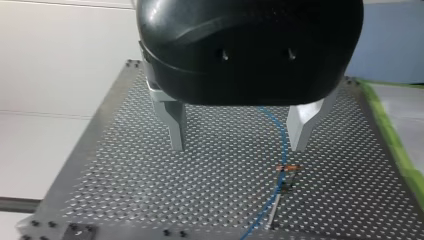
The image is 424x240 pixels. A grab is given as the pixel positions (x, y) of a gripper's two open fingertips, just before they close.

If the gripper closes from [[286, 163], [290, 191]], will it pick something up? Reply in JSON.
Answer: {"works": true}

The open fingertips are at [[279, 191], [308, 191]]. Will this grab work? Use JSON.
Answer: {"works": false, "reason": "misses"}

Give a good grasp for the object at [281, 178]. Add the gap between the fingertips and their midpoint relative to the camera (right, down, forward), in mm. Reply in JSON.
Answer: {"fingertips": [[270, 173], [300, 183]], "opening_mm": 52, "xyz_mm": [118, 83, 513]}

